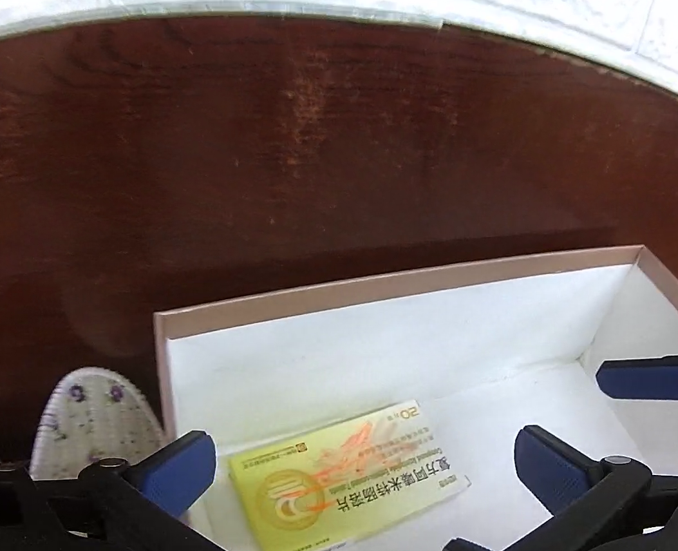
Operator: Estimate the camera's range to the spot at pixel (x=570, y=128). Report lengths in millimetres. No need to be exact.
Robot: 217
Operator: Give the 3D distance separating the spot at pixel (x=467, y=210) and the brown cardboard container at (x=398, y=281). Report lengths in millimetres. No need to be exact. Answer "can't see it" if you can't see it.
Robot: 49
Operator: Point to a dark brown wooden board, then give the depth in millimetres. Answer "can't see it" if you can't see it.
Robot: (x=282, y=138), 177 mm
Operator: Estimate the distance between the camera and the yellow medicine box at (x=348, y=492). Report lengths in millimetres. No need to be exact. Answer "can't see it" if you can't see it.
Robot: 237
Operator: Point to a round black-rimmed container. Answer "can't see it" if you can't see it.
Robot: can't see it
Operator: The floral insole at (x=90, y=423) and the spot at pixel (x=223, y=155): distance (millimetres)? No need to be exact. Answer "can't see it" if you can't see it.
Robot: 122
